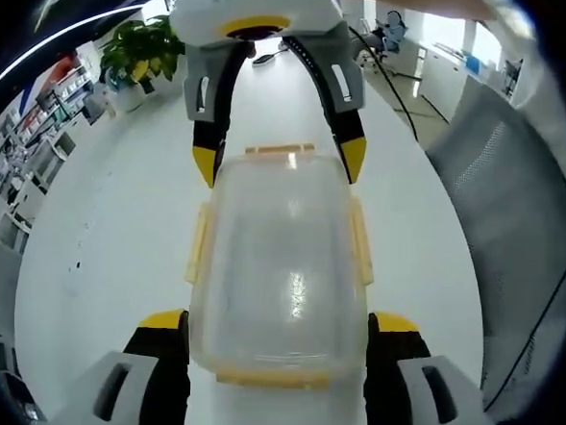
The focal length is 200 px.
### Figure out whether the point at (152,95) or the point at (430,103) is nearer the camera.
The point at (152,95)

### distance camera the point at (129,219)
In cm, please.
Around 24.6 centimeters

### what's the real distance the point at (430,103) to the point at (208,162)
In cm, please.
Around 291.8 centimeters

### Between the point at (184,133) and the point at (439,226), what's closest to the camera?
The point at (439,226)

### Looking at this photo, what's the depth of the point at (235,283) in cm?
Around 14.8 centimeters

### Quick check: how far is the point at (439,226) from the point at (235,283) in cm?
Around 24.0 centimeters

